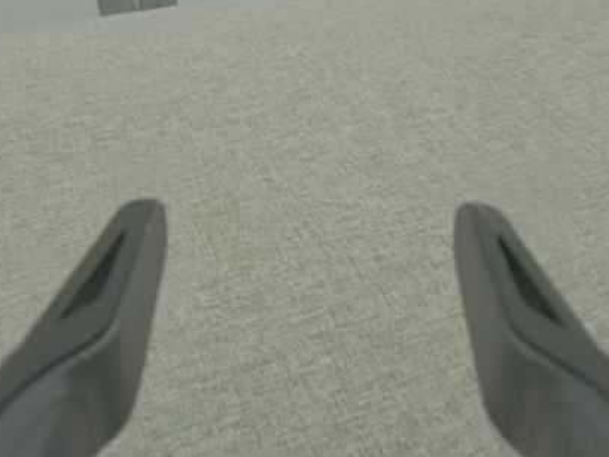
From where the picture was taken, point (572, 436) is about 3.0 inches away.
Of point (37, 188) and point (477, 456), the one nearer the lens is point (477, 456).
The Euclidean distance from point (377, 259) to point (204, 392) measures 2.7 inches.
